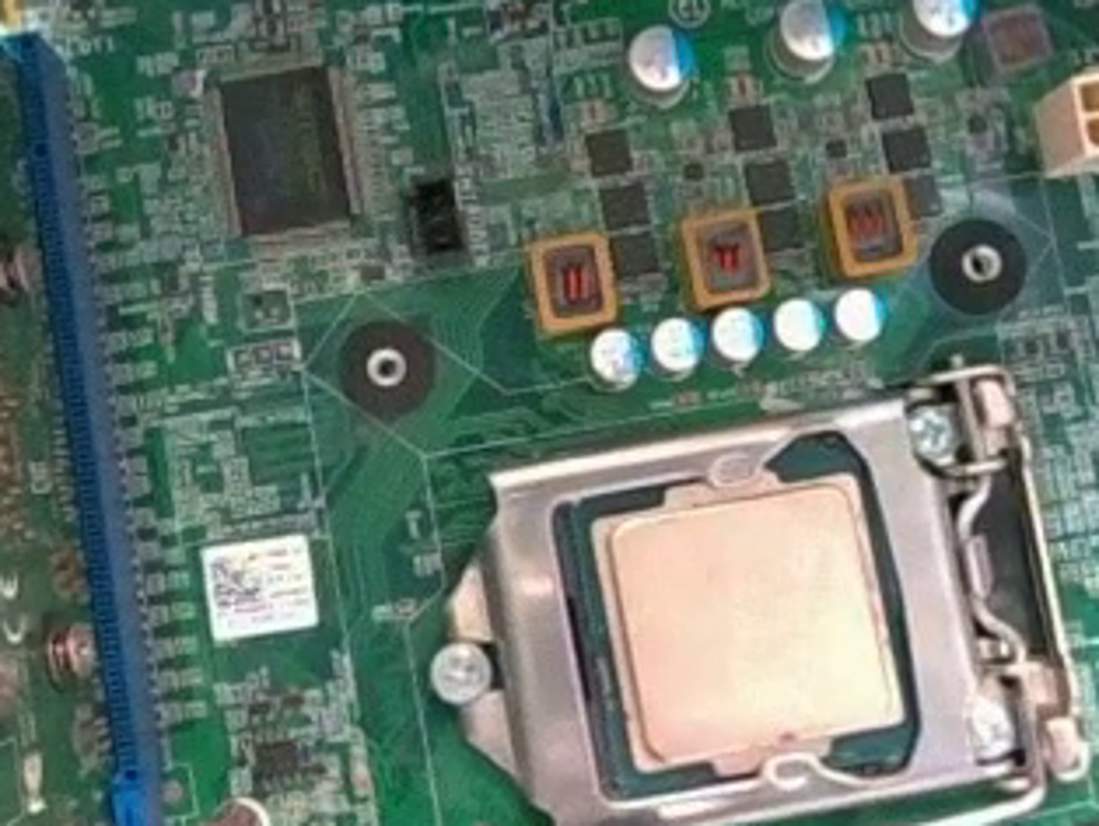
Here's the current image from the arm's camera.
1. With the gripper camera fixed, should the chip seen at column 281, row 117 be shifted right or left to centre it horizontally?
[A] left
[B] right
[B]
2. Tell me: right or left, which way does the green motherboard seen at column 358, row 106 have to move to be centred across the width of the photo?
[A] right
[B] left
[A]
